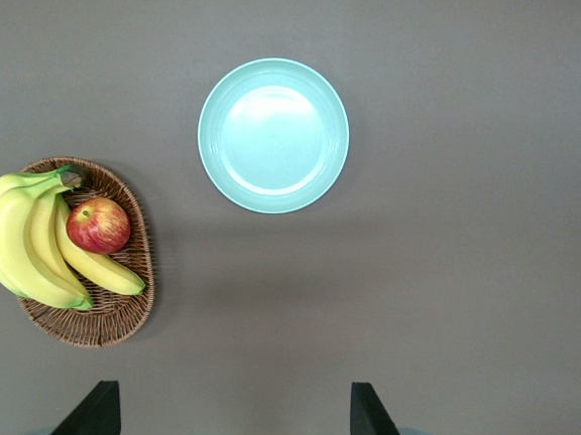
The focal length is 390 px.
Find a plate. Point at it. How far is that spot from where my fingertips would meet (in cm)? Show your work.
Where the fingertips would meet: at (236, 390), depth ≈ 16.4 cm
Plate: at (272, 127), depth ≈ 52.8 cm
Ahead = object depth - fingertip depth = 52.8 - 16.4 = 36.4 cm
Right of the fingertips ≈ 2.6 cm
Down from the fingertips ≈ -21.9 cm
Total distance = sqrt(ahead^2 + right^2 + down^2) = sqrt(36.4^2 + 2.6^2 + (-21.9)^2) = 42.6 cm
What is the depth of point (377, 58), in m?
0.51
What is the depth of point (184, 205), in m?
0.56
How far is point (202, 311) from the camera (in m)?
0.60
